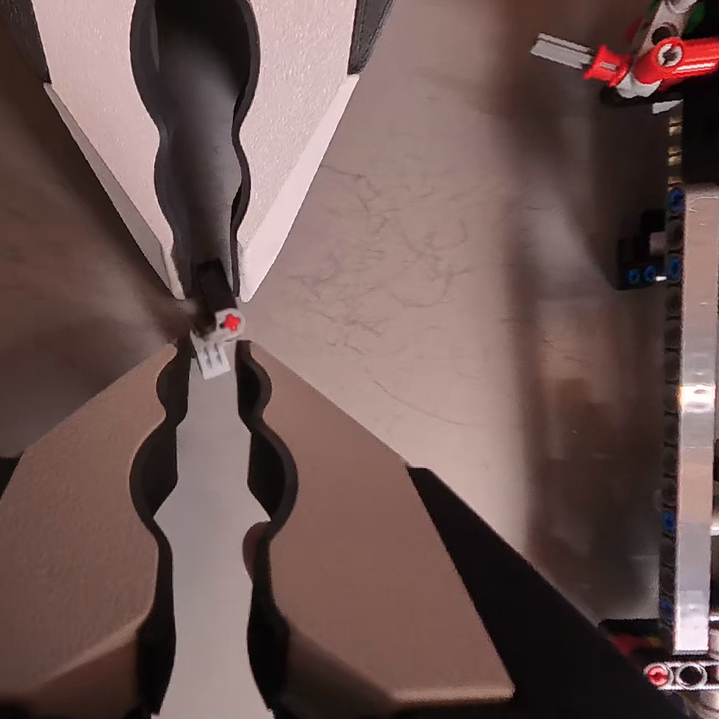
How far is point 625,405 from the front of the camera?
0.713 ft

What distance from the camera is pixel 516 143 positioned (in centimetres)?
20.7

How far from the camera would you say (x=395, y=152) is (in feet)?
0.639

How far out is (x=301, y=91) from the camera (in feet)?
0.424

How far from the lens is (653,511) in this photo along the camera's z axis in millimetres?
220

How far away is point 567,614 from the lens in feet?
0.255

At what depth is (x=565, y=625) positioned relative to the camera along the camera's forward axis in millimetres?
76

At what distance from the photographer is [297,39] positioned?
0.123m

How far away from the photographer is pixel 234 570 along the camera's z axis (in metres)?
0.175
